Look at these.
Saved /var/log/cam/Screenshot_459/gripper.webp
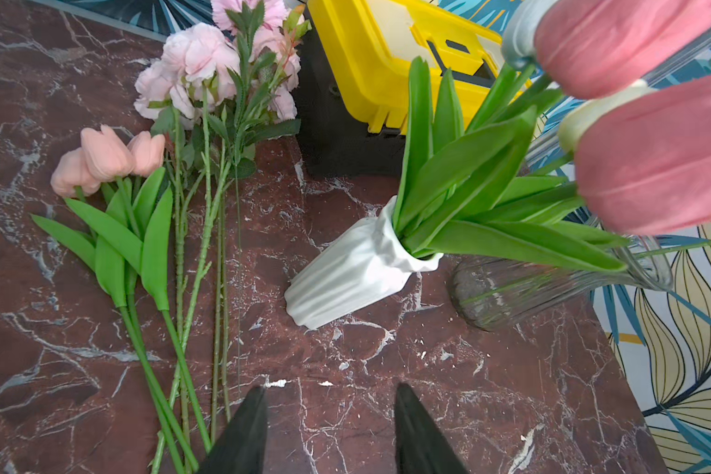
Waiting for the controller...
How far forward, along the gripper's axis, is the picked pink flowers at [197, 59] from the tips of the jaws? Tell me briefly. 26.4 centimetres.
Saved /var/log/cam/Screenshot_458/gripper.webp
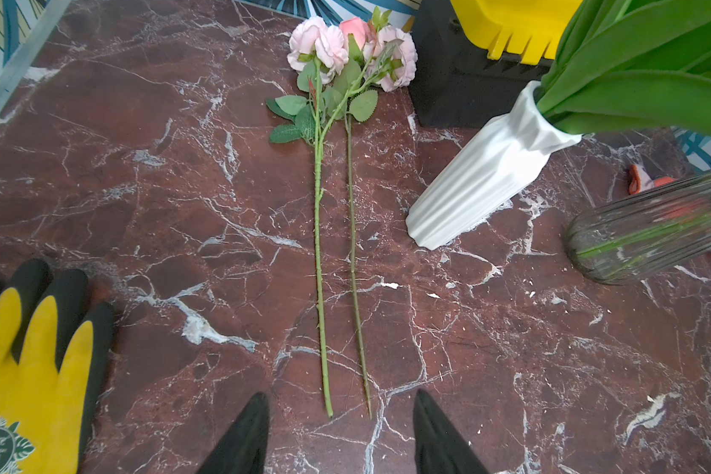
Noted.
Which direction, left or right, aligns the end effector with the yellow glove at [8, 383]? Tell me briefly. Left for the yellow glove at [8, 383].
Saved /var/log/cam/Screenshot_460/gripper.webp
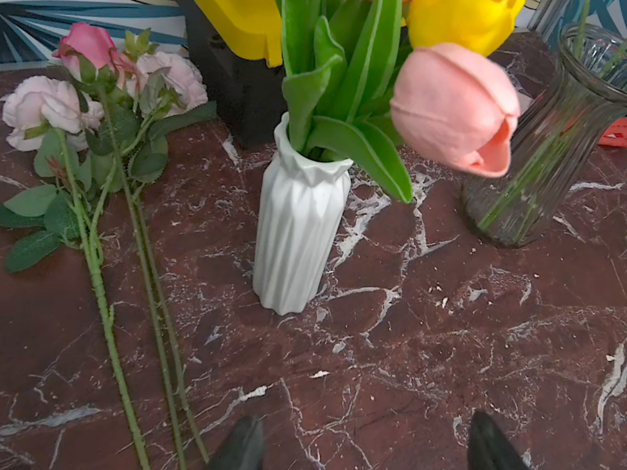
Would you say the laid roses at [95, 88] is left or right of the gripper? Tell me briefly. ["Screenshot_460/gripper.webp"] Left, no doubt.
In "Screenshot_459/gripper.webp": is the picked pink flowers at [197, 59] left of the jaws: yes
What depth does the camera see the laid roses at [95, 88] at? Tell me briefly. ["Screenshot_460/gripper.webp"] Looks like 41.7 centimetres.
